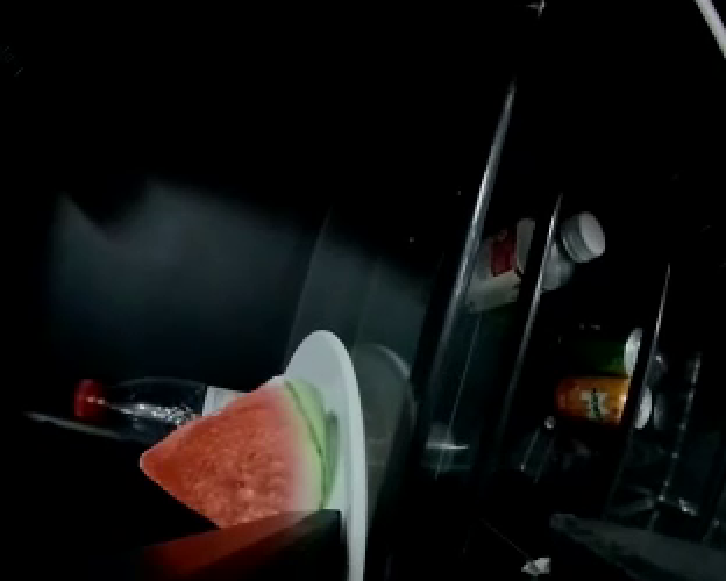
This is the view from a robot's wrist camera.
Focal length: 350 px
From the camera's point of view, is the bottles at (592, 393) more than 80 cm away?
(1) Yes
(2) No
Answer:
(2) No
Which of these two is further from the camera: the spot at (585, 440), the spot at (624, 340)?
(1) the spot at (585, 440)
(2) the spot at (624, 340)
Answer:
(1) the spot at (585, 440)
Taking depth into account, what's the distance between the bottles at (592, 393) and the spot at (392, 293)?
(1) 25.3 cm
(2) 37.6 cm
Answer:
(1) 25.3 cm
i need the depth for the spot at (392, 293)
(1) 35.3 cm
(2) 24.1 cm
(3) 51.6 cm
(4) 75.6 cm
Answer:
(1) 35.3 cm
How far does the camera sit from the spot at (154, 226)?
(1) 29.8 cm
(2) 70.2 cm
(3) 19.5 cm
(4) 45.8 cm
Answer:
(1) 29.8 cm
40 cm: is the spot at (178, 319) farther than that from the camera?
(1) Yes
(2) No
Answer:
(2) No
